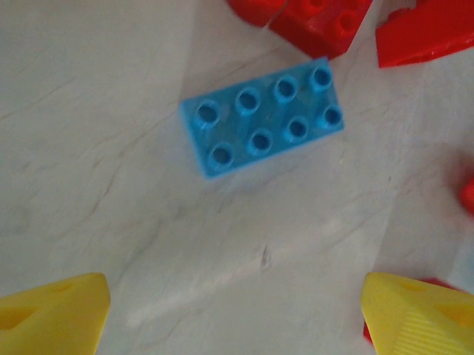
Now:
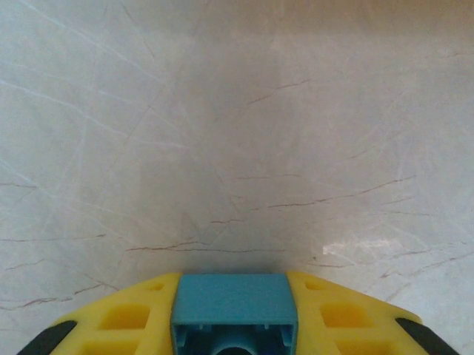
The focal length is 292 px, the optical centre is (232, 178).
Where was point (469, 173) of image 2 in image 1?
[115, 66]
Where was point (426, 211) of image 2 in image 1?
[98, 102]
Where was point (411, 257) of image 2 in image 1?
[108, 141]
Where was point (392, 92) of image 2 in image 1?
[20, 21]
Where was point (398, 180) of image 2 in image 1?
[62, 84]
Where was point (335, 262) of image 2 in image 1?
[46, 164]
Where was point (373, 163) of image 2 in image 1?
[35, 76]
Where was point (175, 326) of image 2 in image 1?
on the gripper
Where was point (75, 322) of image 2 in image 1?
on the gripper
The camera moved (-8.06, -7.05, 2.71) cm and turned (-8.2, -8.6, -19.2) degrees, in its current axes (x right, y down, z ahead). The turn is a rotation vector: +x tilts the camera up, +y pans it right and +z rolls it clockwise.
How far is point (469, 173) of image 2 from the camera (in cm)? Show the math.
In image 1: (115, 66)
Lens distortion: small
Corrected for the turn = (115, 66) rotated by (8.2, 8.6, 19.2) degrees = (207, -6)
Shift in x = 207 - 469 = -262 px
Pixels from centre = 207 - 232 = -25 px
Depth = (focal length · move right - pixels from centre · move ahead) / shift = (292 · (-8.06) - (-25) · 2.71) / (-262) = (-2353.52 - (-67.75)) / (-262) = -2285.77 / (-262) = 8.7 cm
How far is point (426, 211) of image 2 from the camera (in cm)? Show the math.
In image 1: (98, 102)
Lens distortion: small
Corrected for the turn = (98, 102) rotated by (8.2, 8.6, 19.2) degrees = (180, 27)
Shift in x = 180 - 426 = -246 px
Pixels from centre = 180 - 232 = -52 px
Depth = (focal length · move right - pixels from centre · move ahead) / shift = (292 · (-8.06) - (-52) · 2.71) / (-246) = (-2353.52 - (-140.92)) / (-246) = -2212.6 / (-246) = 9.0 cm
